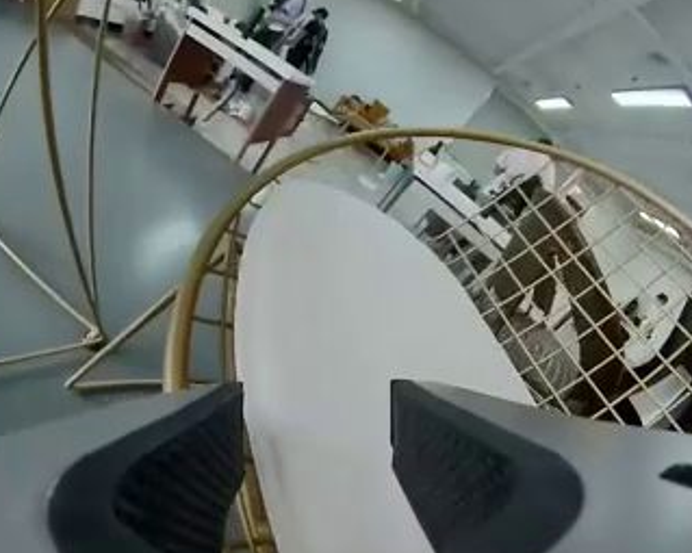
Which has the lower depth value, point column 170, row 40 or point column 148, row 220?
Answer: Point column 148, row 220
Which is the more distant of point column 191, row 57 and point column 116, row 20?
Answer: Point column 116, row 20
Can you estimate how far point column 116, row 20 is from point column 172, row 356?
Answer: 4.14 m
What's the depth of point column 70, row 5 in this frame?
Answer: 1.64 m
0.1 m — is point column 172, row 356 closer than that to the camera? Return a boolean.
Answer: False
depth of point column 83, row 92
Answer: 0.96 m
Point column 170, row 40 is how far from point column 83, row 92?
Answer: 2.20 m
